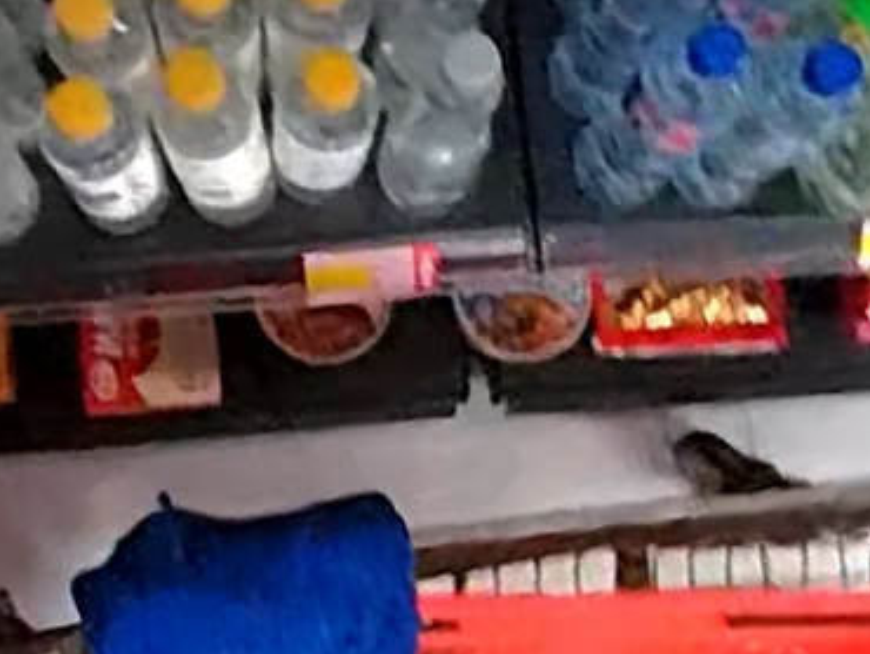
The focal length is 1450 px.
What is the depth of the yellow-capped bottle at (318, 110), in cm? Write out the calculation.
Opposite edges: (324, 43), (324, 201)
True span: about 10.2 cm
Apparent span = 201 - 43 = 158 px
Depth = focal length * true span / apparent span = 1450 * 10.2 / 158 = 93.6 cm
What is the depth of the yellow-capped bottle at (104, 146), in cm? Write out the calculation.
Opposite edges: (75, 75), (125, 236)
True span: about 10.9 cm
Apparent span = sqrt((125 - 75)^2 + (236 - 75)^2) = 169 px
Depth = focal length * true span / apparent span = 1450 * 10.9 / 169 = 93.5 cm
